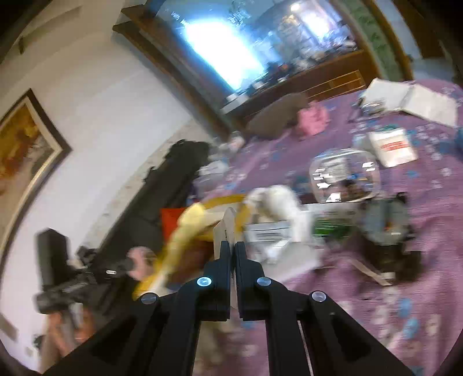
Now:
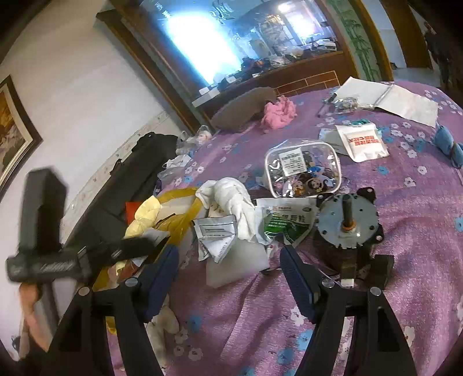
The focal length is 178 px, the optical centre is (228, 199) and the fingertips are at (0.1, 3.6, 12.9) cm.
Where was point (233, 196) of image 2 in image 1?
[285, 202]
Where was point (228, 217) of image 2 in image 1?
[280, 222]
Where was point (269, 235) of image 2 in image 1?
[319, 237]
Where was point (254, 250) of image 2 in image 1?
[306, 251]
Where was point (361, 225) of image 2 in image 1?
[396, 225]
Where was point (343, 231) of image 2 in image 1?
[383, 231]
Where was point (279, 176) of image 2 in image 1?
[322, 183]
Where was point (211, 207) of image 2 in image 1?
[261, 213]
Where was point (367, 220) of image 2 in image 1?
[400, 220]
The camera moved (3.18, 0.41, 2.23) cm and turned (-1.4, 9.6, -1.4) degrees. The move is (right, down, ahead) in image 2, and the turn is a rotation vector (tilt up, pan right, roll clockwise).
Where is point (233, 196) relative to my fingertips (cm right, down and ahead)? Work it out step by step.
Match in image 1: (285, 202)
Lens distortion: too large to triangulate
Depth: about 22.7 cm
Right of the camera = (x - centre x) * depth / focal length = (233 - 228) * 22.7 / 178 = 0.6 cm
Down from the camera = (y - centre y) * depth / focal length = (196 - 199) * 22.7 / 178 = -0.4 cm
From the fingertips = (right, down, depth) - fingertips = (0.6, -0.4, 22.7) - (0.1, 3.6, 12.9) = (0.5, -4.0, 9.8) cm
Is that point where the fingertips would close? no
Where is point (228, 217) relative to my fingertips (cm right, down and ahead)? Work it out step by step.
Match in image 1: (280, 222)
Lens distortion: too large to triangulate
Depth: about 21.1 cm
Right of the camera = (x - centre x) * depth / focal length = (228 - 228) * 21.1 / 178 = 0.0 cm
Down from the camera = (y - centre y) * depth / focal length = (217 - 199) * 21.1 / 178 = 2.1 cm
From the fingertips = (right, down, depth) - fingertips = (0.0, 2.1, 21.1) - (0.1, 3.6, 12.9) = (-0.1, -1.5, 8.2) cm
Is that point where the fingertips would close? no
